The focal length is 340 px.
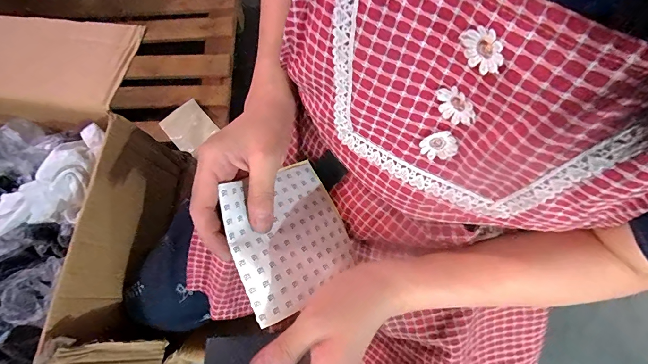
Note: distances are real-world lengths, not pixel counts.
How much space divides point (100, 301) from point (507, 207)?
0.531m

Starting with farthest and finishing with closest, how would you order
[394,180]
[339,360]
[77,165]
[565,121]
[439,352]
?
[77,165]
[439,352]
[394,180]
[339,360]
[565,121]

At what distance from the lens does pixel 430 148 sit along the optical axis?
0.251 metres

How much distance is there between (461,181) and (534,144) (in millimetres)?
70

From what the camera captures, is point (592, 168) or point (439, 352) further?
point (439, 352)

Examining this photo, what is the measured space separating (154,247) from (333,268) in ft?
1.315

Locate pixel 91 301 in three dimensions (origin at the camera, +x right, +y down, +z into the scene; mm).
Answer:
(-323, 166, 470)

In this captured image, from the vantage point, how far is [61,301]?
17.22 inches

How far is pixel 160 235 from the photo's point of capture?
23.71 inches

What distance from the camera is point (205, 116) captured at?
1033mm

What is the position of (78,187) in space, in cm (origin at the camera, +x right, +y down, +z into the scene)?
(-36.7, 0.8, 50.8)

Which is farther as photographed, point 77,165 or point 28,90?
point 28,90

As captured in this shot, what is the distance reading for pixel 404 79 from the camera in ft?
0.756

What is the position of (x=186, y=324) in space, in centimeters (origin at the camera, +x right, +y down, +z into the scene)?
(-22.7, 23.6, 56.2)

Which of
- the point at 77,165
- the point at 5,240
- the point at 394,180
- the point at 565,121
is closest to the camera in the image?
the point at 565,121

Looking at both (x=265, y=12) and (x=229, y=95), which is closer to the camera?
(x=265, y=12)

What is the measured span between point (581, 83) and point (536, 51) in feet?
0.084

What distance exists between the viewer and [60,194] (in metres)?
0.513

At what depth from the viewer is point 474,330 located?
362 mm

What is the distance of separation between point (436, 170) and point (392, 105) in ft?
0.209

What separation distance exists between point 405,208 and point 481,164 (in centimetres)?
7.8

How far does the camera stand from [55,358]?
15.82 inches

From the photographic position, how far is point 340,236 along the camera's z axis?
13.53 inches
